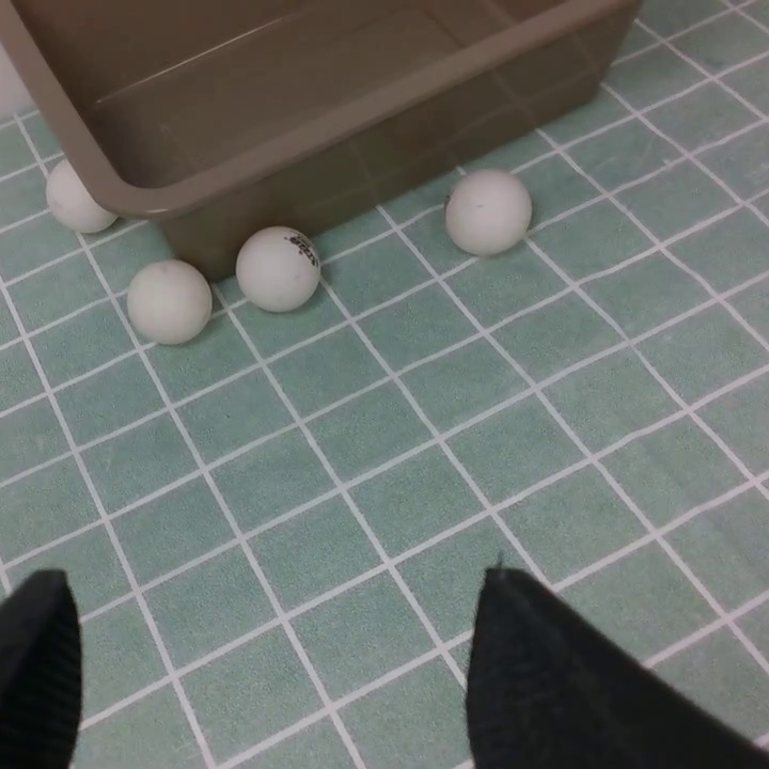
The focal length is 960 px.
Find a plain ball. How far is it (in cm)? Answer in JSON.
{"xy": [487, 201], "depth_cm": 43.6}
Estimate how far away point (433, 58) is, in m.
0.547
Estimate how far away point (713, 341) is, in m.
0.419
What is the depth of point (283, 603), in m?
0.378
